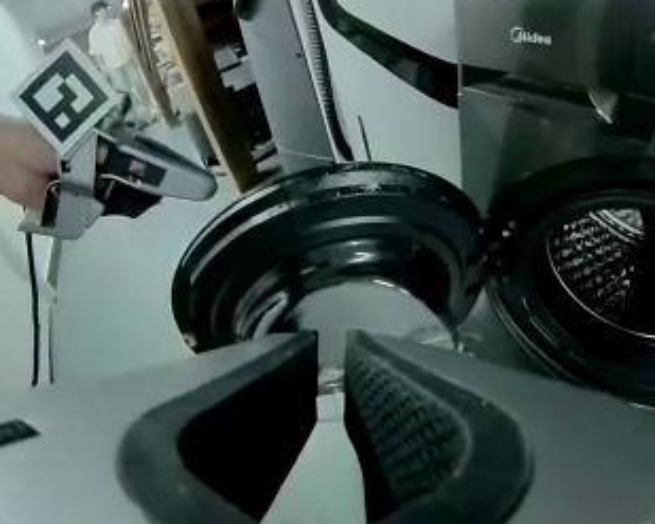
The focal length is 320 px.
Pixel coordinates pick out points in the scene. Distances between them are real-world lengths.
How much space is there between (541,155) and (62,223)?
499mm

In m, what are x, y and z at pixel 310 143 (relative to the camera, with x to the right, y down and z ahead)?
(-0.049, -0.329, 0.851)

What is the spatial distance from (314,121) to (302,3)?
30.1cm

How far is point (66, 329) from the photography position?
1288mm

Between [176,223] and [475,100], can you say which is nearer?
[475,100]

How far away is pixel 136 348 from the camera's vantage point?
1153 millimetres

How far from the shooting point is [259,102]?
65.96 inches

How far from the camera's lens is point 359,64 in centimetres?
58.0

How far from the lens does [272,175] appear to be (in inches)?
68.76

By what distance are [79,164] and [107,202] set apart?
2.59 inches

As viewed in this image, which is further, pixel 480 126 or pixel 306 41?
pixel 306 41

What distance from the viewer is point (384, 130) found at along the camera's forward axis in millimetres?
663

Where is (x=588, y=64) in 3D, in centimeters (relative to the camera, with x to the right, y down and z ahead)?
(24.7, -16.9, 20.9)

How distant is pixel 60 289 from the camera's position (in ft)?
4.94

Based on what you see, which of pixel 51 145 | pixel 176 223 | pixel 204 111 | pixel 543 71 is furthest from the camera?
pixel 176 223

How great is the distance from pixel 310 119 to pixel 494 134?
0.55 m

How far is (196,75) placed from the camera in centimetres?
123.7
